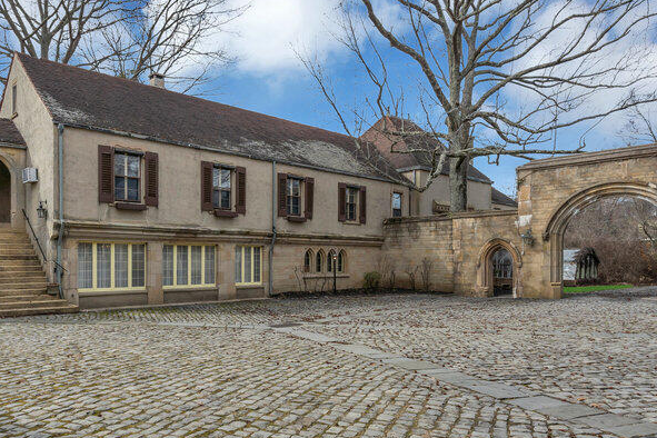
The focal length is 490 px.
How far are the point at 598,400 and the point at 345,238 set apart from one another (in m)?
17.2

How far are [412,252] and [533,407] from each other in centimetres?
1833

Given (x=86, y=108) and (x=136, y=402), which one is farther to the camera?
(x=86, y=108)

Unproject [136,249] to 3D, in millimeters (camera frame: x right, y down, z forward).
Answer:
(-6394, 1018, 15401)

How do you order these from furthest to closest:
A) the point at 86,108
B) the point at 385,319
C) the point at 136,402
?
the point at 86,108, the point at 385,319, the point at 136,402

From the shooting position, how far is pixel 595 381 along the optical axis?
629 cm

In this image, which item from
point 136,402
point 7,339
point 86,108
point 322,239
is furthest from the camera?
point 322,239

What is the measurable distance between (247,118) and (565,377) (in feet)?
61.3

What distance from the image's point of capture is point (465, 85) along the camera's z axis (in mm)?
25684

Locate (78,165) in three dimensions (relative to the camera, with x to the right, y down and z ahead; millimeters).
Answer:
(-7561, -1615, 14064)

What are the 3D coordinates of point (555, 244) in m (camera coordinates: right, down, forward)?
(8.11, 1.02, 18.87)

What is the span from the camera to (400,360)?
7340 millimetres

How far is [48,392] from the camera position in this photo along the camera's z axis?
16.3 ft

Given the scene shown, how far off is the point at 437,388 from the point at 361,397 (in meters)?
1.06

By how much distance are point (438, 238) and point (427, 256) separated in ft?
3.15

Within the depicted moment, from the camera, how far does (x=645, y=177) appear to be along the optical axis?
55.5 feet

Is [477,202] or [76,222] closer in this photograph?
[76,222]

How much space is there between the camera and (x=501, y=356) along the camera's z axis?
310 inches

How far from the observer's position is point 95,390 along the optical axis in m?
5.11

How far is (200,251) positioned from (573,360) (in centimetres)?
1277

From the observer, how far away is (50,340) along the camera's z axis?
830 centimetres

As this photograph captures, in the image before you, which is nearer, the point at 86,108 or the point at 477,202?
the point at 86,108

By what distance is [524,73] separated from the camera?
25125 mm
